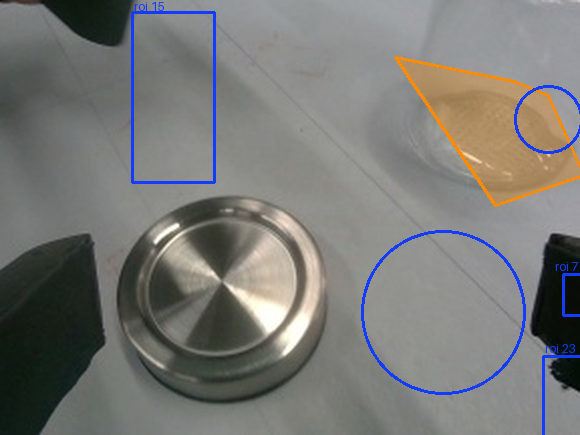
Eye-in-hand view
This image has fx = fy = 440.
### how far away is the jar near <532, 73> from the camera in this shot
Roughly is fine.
approximately 24cm

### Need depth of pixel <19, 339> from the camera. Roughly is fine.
approximately 6cm

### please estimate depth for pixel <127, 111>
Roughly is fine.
approximately 23cm

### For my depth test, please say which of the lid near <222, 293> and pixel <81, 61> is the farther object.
pixel <81, 61>

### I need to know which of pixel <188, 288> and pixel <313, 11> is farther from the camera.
pixel <313, 11>

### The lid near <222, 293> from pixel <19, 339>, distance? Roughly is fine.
approximately 9cm

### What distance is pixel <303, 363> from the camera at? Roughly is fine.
approximately 15cm

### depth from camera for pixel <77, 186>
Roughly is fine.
approximately 20cm

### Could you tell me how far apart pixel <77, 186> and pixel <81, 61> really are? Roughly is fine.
approximately 10cm

